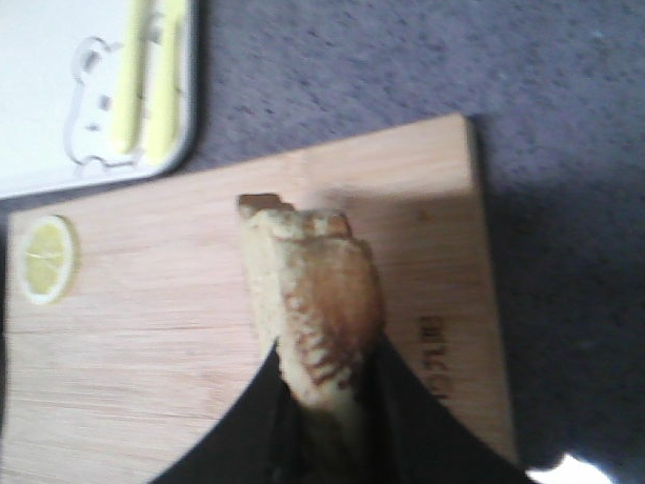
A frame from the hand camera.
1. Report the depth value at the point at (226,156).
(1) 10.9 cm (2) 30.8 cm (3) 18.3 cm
2
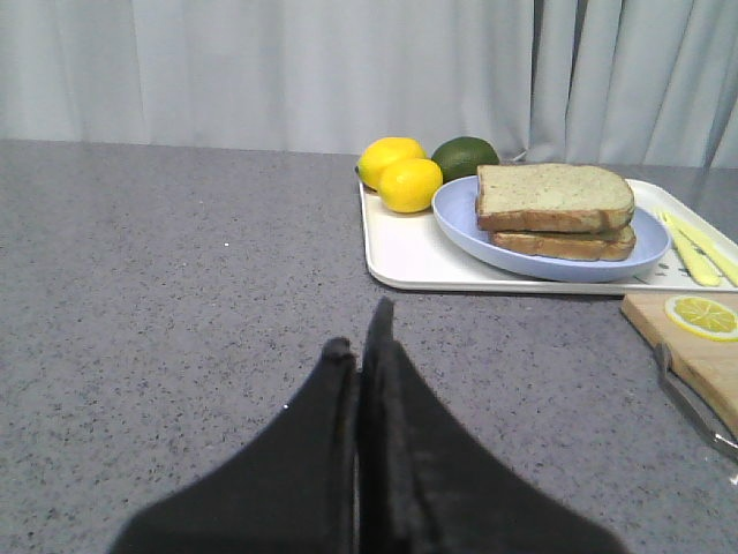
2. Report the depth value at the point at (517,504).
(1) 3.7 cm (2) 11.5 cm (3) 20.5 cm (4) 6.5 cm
4
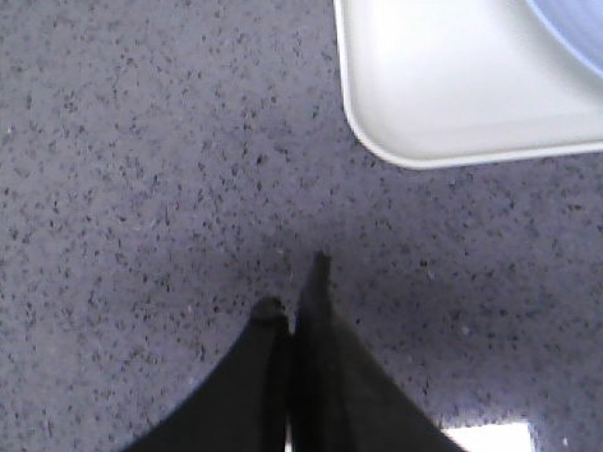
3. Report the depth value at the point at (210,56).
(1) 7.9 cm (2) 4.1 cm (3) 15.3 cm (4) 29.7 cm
4
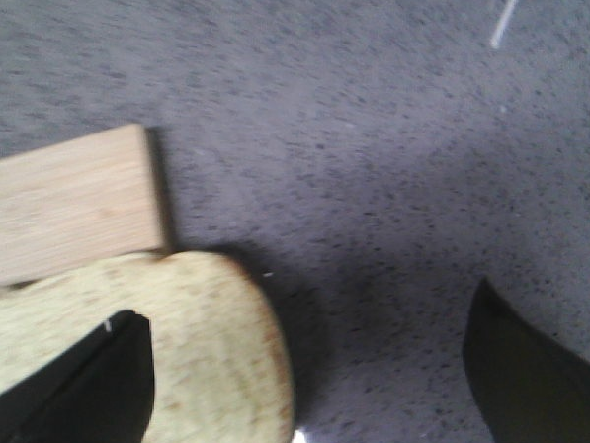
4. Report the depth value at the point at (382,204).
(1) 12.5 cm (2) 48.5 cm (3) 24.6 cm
3
